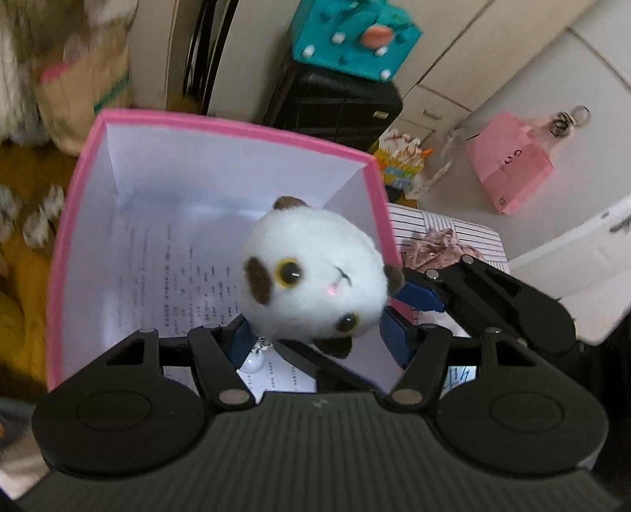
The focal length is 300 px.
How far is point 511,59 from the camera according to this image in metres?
0.76

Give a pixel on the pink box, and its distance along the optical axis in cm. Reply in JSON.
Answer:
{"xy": [236, 130], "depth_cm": 17.4}

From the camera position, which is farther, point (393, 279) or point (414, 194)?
point (414, 194)

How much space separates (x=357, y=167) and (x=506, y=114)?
0.96 metres

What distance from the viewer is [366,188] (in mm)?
220

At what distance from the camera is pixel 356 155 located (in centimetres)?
21.0

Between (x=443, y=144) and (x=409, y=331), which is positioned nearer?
(x=409, y=331)

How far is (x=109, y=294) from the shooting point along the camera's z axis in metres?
0.18

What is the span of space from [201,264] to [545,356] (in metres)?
0.25

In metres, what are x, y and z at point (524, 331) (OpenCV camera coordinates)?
(0.102, 0.044, 0.115)

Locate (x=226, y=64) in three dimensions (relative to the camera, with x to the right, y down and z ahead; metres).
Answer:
(-0.283, -0.549, 0.754)

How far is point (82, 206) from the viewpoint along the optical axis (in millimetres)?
125

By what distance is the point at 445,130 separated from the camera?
45.54 inches

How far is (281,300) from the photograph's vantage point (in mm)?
108

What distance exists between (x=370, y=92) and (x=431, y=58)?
0.34 meters

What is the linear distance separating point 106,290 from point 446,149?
1253mm

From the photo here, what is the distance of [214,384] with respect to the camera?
2.39 inches

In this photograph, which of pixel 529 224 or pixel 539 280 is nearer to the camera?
pixel 529 224

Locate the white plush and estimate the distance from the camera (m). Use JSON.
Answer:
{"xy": [315, 275], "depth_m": 0.109}
